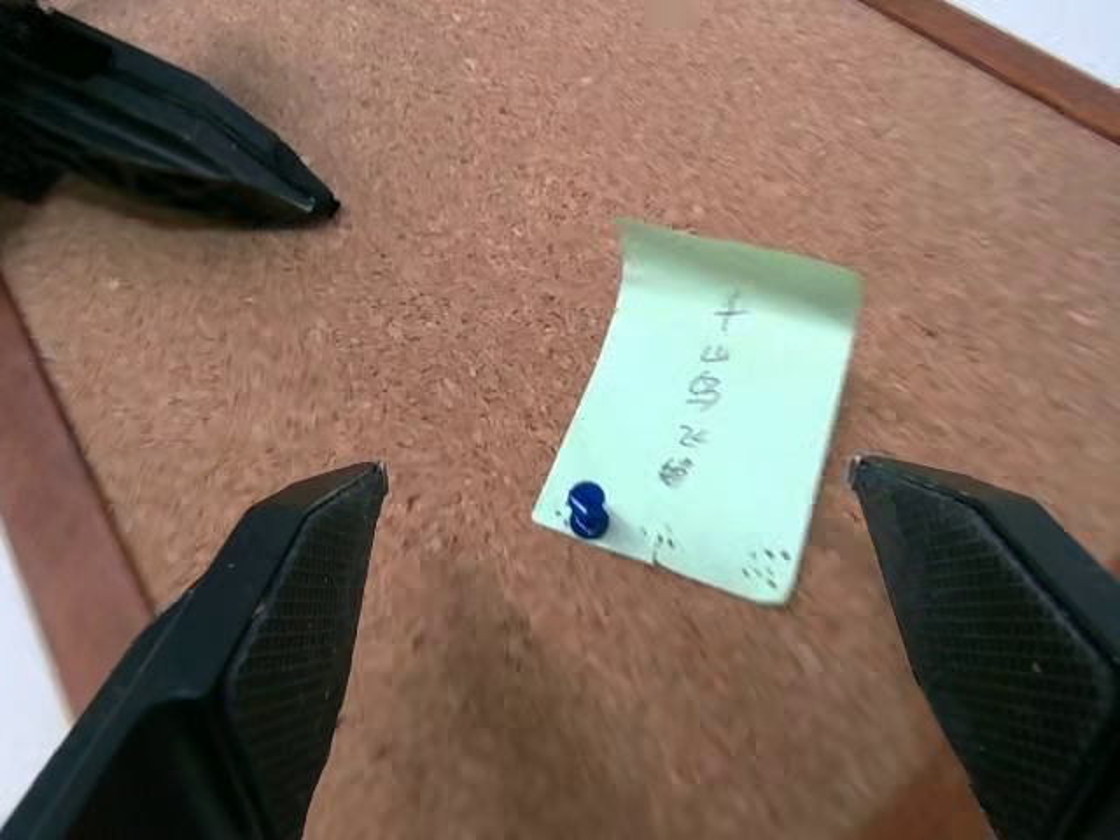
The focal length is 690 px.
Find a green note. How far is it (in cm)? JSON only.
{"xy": [716, 408], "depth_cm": 14.9}
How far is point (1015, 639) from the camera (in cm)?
6.7
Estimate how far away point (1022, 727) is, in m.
0.066
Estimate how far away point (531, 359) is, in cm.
15.6
